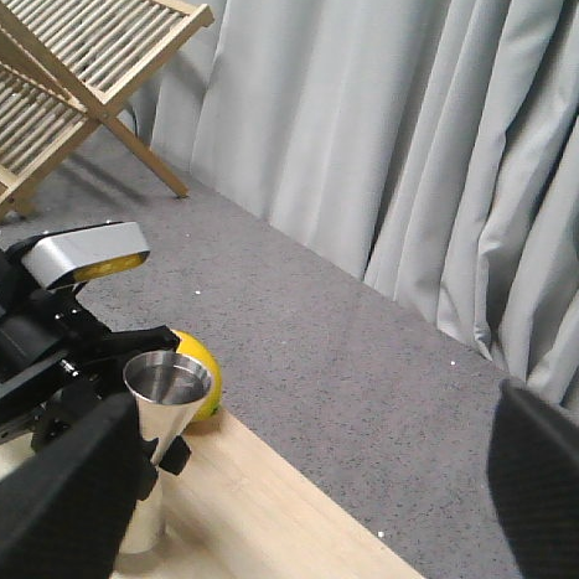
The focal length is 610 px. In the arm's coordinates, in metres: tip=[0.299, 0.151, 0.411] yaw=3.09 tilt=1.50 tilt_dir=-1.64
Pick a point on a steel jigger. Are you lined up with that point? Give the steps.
Steel jigger: at (160, 454)
Where the gripper would land if lowered straight down: below the image
Gap right in the image ≈ -0.056 m
Gap up in the image ≈ 0.173 m
Image right, in the arm's axes = (cos(yaw), sin(yaw)) = (cos(3.09), sin(3.09)) = (-0.999, 0.052)
Image up, in the arm's axes = (-sin(yaw), cos(yaw)) = (-0.052, -0.999)
Move = gap right × image right + gap up × image up = -0.056 × (-0.999, 0.052) + 0.173 × (-0.052, -0.999) = (0.047, -0.176) m
Goal = tip + move = (0.299, 0.151) + (0.047, -0.176) = (0.346, -0.025) m
Distance to move = √(0.047² + (-0.176)²) = 0.182 m
Lined up (within 0.02 m)? 0.182 ≥ 0.02, so no
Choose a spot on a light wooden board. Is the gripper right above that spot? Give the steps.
Light wooden board: at (260, 522)
Where the gripper would land if lowered straight down: below the image
Gap right in the image ≈ 0.011 m
Gap up in the image ≈ 0.219 m
Image right, in the arm's axes = (cos(yaw), sin(yaw)) = (cos(3.09), sin(3.09)) = (-0.999, 0.052)
Image up, in the arm's axes = (-sin(yaw), cos(yaw)) = (-0.052, -0.999)
Move = gap right × image right + gap up × image up = 0.011 × (-0.999, 0.052) + 0.219 × (-0.052, -0.999) = (-0.022, -0.218) m
Goal = tip + move = (0.299, 0.151) + (-0.022, -0.218) = (0.277, -0.067) m
Distance to move = √((-0.022)² + (-0.218)²) = 0.219 m
Lined up (within 0.02 m)? 0.219 ≥ 0.02, so no
